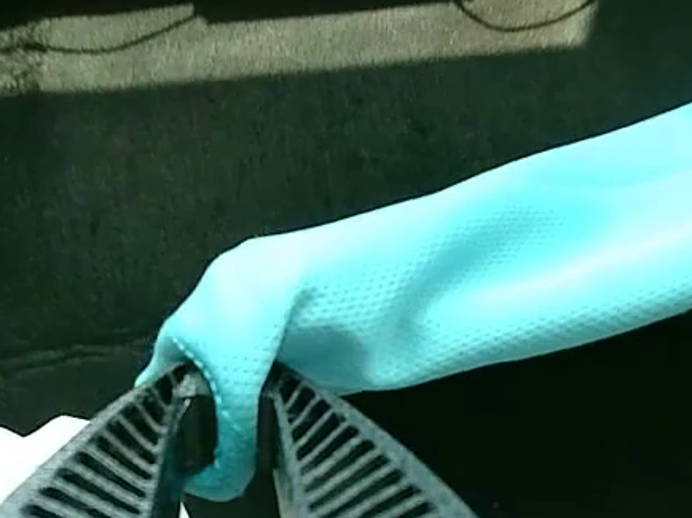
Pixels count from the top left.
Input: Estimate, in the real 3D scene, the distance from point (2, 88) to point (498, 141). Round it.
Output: 27 cm
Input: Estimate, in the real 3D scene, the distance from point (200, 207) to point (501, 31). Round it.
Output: 19 cm
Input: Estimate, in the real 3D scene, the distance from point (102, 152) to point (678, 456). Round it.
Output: 31 cm
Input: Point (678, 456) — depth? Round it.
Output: 33 cm
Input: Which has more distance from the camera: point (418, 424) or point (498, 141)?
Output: point (498, 141)
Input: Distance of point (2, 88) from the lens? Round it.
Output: 38 cm
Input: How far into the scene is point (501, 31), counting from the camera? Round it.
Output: 41 cm
